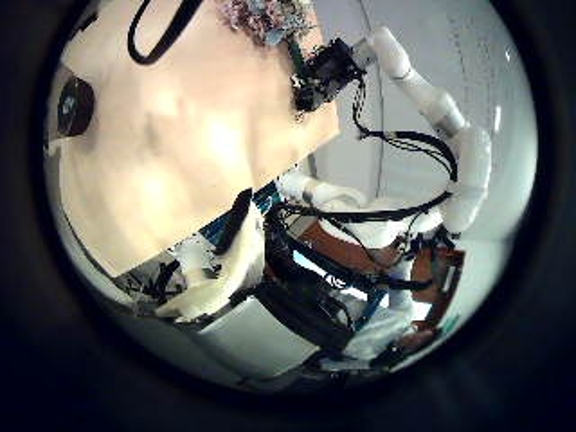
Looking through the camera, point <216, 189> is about 0.33 m away.
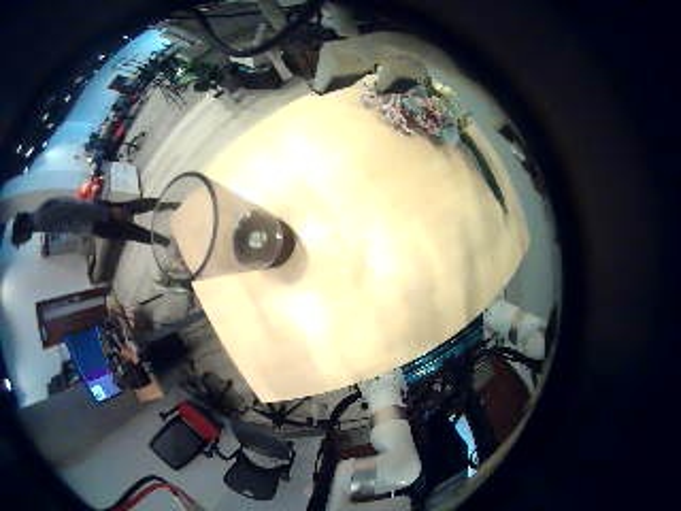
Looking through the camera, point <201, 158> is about 1.22 m away.
